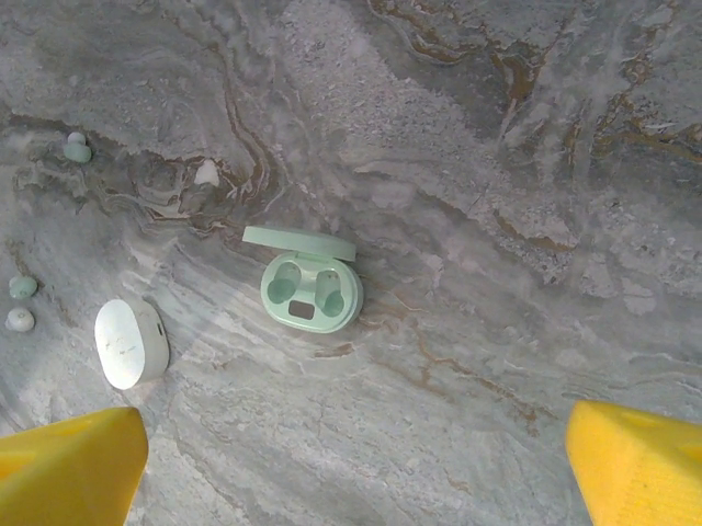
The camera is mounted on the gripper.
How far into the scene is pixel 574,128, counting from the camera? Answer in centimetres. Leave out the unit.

20.0

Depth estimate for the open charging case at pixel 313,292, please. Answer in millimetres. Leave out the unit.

226

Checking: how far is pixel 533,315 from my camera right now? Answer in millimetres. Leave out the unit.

200

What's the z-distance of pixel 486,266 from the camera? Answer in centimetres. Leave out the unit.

21.1

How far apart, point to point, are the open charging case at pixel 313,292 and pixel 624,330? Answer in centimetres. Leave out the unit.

14.6

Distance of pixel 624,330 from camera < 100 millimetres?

No

